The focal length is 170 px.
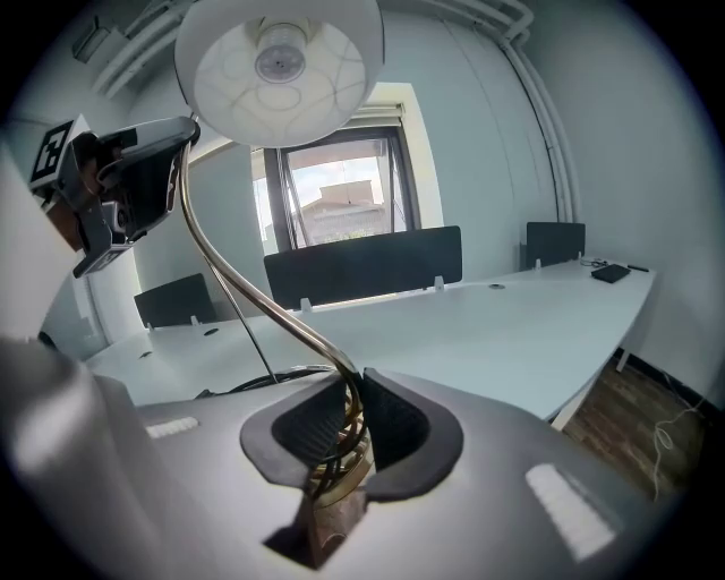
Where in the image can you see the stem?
(304, 330)

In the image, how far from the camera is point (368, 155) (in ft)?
3.041

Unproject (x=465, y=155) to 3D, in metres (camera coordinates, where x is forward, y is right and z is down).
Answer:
(0.615, 0.495, -0.625)

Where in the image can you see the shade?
(281, 62)

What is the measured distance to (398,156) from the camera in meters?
0.843

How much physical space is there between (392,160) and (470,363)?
1.164m

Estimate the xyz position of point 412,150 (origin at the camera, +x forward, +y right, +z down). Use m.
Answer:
(0.744, 0.279, -0.732)

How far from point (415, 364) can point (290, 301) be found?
0.530 meters

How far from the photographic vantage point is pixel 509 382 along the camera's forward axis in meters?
0.198

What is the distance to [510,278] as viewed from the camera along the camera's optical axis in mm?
661

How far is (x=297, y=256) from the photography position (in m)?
0.613

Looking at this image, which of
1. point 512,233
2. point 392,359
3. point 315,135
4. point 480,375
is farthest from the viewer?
point 512,233

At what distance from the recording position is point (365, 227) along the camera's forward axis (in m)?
1.199

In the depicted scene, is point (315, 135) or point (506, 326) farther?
point (506, 326)

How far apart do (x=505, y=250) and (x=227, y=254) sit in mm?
1486

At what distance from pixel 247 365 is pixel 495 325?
0.622 metres

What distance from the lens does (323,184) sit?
998 mm

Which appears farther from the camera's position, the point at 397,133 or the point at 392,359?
the point at 397,133

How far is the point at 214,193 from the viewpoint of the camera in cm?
68.2
